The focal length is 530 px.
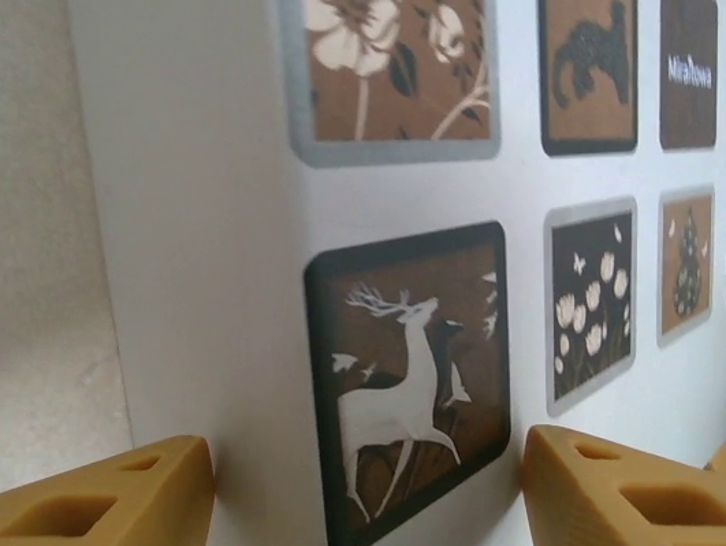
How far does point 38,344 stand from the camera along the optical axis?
0.381 feet

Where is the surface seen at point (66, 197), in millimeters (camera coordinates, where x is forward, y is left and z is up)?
(117, 66, 17)

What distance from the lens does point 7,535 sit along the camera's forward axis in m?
0.063

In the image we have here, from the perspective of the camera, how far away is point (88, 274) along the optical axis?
4.78 inches

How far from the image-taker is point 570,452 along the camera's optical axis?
8.0cm

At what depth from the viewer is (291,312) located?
0.064 m

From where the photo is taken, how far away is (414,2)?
6.8 cm

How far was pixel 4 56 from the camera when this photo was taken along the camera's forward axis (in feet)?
0.353

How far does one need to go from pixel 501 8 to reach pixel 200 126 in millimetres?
48

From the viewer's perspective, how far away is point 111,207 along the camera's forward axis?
10.9 centimetres

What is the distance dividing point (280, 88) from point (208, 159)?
19 millimetres

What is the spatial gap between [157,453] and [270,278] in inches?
1.50

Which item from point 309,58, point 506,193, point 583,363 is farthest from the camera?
point 583,363

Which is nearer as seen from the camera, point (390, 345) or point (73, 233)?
point (390, 345)

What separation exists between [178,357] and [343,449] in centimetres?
3.9

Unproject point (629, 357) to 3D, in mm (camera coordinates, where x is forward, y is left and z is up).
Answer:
(120, -60, -19)

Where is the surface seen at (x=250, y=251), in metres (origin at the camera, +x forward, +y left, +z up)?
(0.068, 0.014, 0.003)

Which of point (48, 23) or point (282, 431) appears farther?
point (48, 23)

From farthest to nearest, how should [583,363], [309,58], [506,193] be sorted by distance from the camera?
[583,363], [506,193], [309,58]

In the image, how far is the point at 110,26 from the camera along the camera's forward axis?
9.2cm

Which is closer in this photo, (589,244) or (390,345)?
(390,345)

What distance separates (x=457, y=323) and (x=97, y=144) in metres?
0.083

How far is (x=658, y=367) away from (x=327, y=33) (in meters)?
0.118
